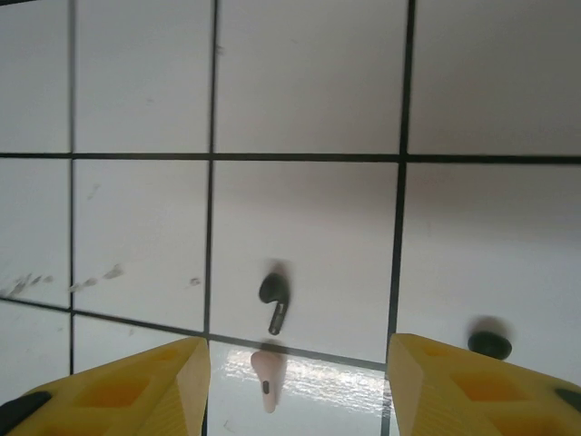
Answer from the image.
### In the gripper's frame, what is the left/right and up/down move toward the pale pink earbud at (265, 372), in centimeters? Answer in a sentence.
Aligning the claw with the pale pink earbud at (265, 372) in the tool frame takes 1.5 centimeters left and 7.7 centimeters down.

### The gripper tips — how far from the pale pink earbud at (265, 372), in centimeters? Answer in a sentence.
The gap between the jaw tips and the pale pink earbud at (265, 372) is about 9.9 centimeters.

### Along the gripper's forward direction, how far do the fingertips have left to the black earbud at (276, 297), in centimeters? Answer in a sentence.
The axial distance from the jaws to the black earbud at (276, 297) is 7.6 centimeters.

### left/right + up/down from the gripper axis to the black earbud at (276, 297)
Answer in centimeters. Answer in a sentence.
In the gripper frame, pointing the fingers straight at the black earbud at (276, 297) calls for a shift of 0.9 centimeters left and 4.2 centimeters down.

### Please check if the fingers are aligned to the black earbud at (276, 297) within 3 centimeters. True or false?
false

